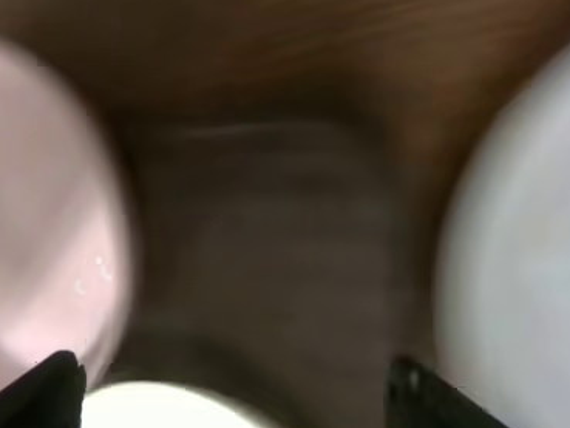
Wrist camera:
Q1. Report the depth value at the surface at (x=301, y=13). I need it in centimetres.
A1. Roughly 19.8 centimetres

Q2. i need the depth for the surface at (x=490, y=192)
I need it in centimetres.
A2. Roughly 17.3 centimetres

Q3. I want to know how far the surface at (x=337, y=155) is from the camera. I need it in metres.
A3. Roughly 0.194 metres

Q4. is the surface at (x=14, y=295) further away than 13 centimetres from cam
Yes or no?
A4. Yes

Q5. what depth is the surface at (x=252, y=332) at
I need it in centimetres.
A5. Roughly 21.1 centimetres

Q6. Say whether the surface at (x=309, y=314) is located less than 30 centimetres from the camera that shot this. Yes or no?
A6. Yes

